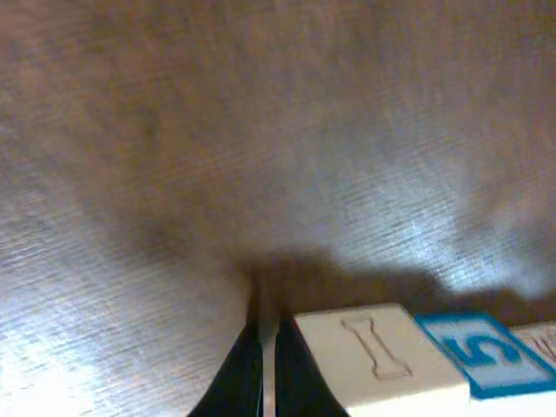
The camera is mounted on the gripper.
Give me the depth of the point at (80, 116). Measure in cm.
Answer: 7 cm, roughly.
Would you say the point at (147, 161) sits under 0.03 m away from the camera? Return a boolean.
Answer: false
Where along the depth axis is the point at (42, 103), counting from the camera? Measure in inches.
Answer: The depth is 3 in.
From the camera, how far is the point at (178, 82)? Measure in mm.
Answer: Approximately 72 mm.
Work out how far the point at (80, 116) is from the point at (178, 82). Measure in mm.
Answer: Straight line: 19 mm.
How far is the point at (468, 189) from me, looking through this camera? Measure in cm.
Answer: 10 cm.
